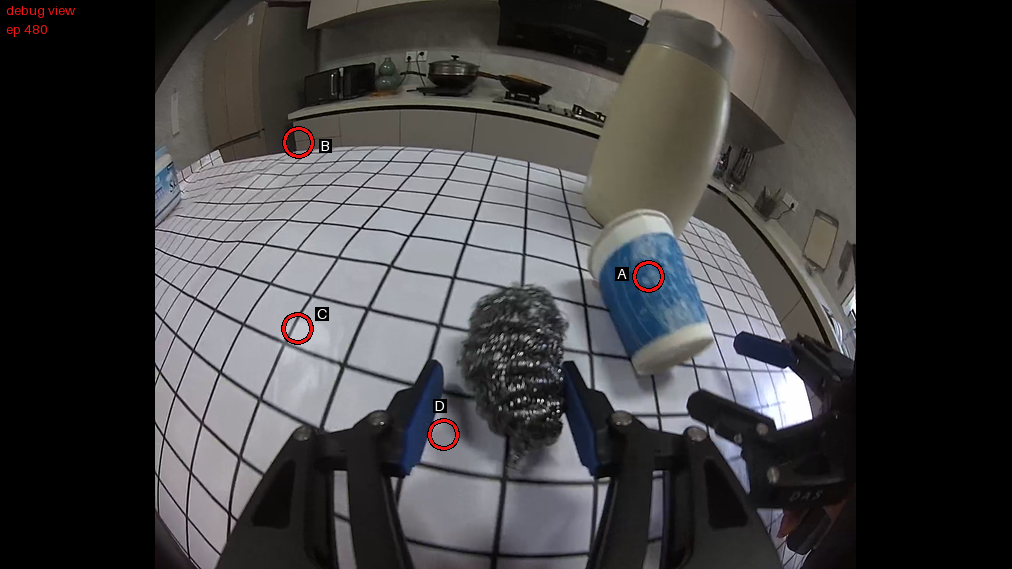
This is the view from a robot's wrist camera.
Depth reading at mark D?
4.4 in
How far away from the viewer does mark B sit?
48.0 in
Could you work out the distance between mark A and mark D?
5.2 in
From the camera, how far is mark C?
5.2 in
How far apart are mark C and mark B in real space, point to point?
78.1 in
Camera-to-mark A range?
5.0 in
